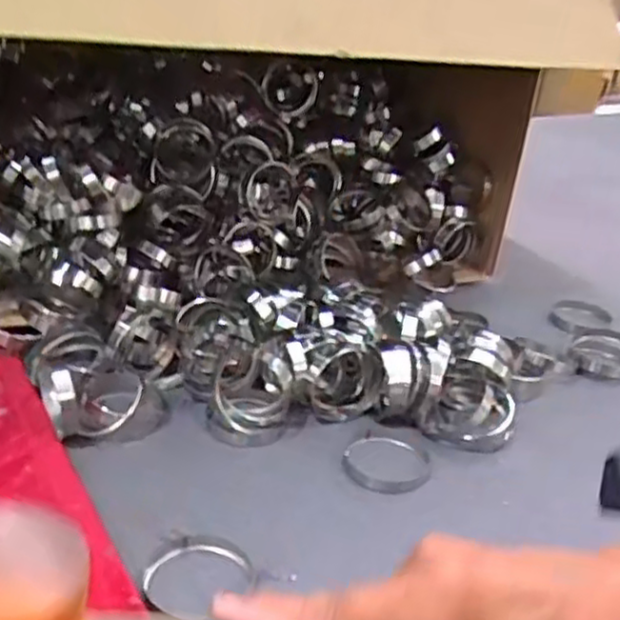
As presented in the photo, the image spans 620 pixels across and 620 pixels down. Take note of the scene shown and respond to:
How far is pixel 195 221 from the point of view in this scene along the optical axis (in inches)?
32.19

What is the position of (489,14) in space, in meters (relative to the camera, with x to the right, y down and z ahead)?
(0.165, -0.271, 0.687)

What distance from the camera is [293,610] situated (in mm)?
280

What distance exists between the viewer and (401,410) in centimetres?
65.6

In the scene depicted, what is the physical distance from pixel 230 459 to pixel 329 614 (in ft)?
1.021

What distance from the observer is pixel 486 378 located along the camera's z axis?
66.4 cm

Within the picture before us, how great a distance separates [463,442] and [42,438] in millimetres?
347

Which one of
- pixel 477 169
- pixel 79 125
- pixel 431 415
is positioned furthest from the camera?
pixel 477 169

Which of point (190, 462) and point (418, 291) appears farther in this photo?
point (418, 291)

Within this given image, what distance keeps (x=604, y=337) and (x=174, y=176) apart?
530 mm

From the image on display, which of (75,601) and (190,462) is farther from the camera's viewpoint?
(190,462)

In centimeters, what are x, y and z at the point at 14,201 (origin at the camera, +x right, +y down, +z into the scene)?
(-29.5, -10.8, 73.9)

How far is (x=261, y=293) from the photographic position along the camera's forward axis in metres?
0.716

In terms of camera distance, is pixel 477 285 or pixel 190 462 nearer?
pixel 190 462

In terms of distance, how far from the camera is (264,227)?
851mm

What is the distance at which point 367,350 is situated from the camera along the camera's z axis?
2.115ft

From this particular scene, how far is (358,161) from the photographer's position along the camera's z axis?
3.123ft

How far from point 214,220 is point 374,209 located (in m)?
0.198

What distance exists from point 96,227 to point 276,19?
0.280 meters

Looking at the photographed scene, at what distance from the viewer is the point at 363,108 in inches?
37.84

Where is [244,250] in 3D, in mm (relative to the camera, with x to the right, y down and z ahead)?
(-77, -70, 862)

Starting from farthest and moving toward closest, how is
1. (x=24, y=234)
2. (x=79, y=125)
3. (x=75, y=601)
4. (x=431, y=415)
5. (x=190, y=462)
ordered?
(x=79, y=125) → (x=24, y=234) → (x=431, y=415) → (x=190, y=462) → (x=75, y=601)

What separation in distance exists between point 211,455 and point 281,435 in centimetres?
7.3
